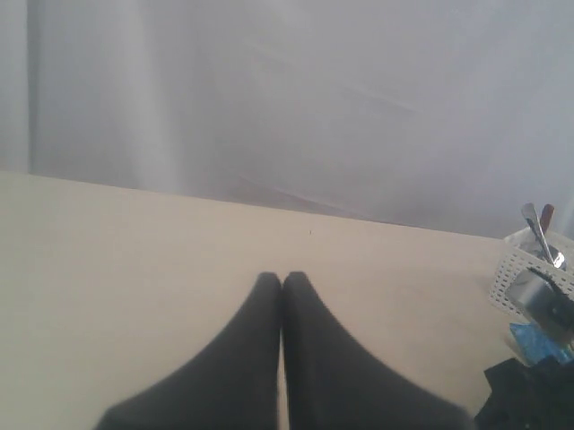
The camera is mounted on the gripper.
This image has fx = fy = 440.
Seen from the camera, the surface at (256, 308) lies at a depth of 9.2 cm.
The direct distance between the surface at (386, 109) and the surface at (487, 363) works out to 53.1 cm.
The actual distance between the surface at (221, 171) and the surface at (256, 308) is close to 78.8 cm.
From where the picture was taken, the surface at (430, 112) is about 91.0 cm away.
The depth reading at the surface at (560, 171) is 103.8 cm.
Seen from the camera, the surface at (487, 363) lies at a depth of 49.8 cm.
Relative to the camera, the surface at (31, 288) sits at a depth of 44.0 cm.
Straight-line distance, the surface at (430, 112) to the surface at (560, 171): 38.5 cm.
